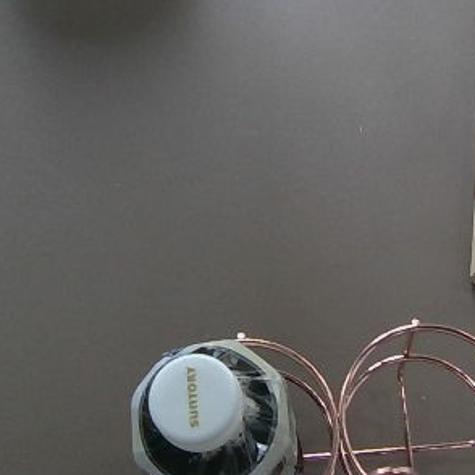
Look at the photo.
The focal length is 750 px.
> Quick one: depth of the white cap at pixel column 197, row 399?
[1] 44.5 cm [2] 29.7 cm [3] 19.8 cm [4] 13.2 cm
[2] 29.7 cm
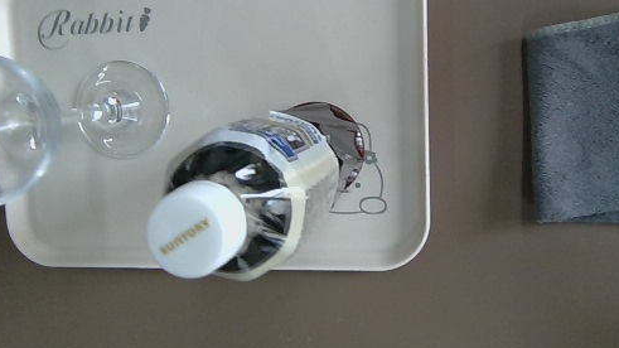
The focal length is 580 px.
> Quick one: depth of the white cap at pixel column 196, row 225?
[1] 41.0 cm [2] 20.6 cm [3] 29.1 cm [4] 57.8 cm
[2] 20.6 cm
